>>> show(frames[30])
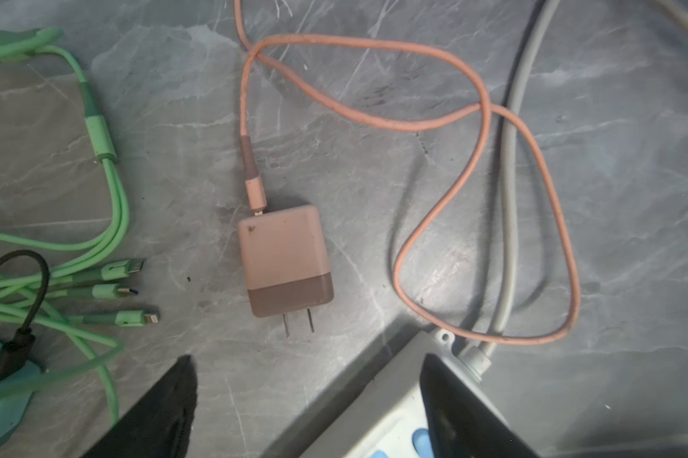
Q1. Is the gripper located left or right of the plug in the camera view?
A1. right

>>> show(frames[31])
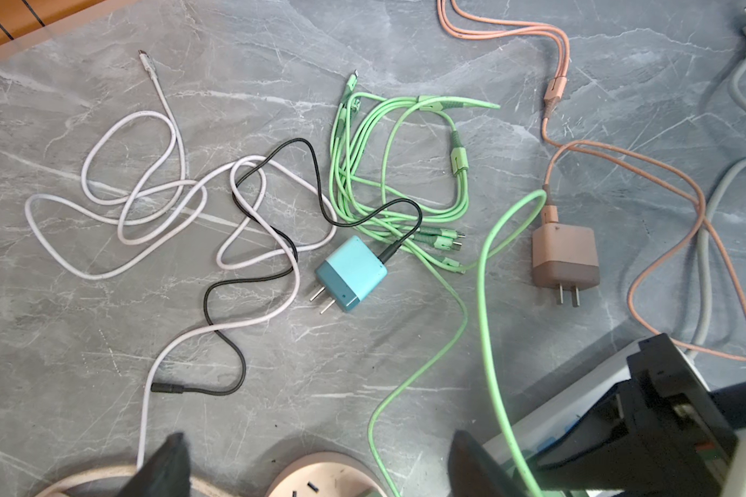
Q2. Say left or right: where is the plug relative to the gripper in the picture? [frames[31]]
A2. right

